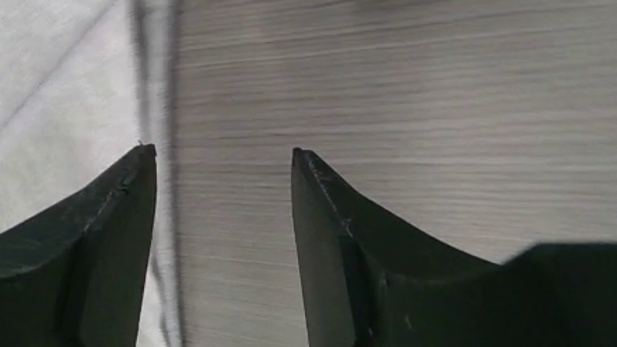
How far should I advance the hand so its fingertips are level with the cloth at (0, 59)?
10.8cm
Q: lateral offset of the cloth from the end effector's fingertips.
left by 11.5cm
